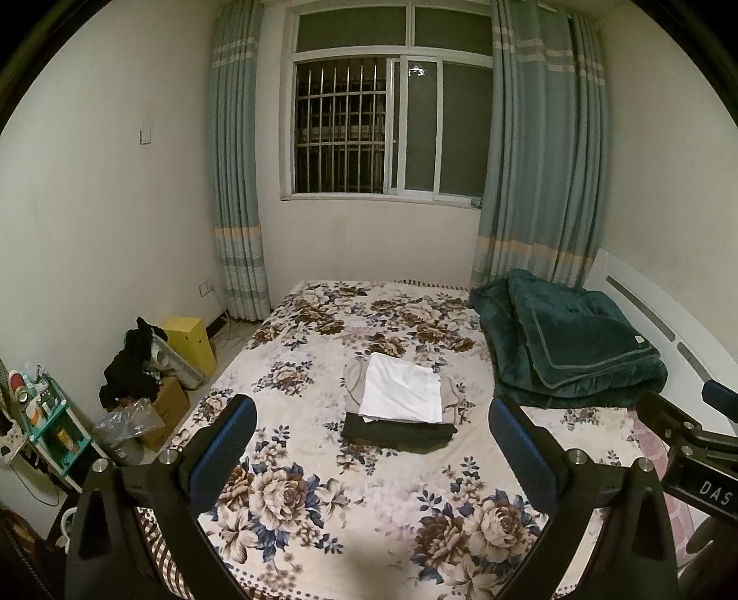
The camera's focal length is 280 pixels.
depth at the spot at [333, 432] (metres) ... 0.79
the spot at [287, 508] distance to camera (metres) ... 0.55
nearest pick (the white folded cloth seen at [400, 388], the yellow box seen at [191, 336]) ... white folded cloth
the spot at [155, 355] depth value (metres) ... 1.11
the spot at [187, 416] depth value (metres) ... 1.29
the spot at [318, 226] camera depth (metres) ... 1.86
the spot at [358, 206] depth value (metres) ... 1.74
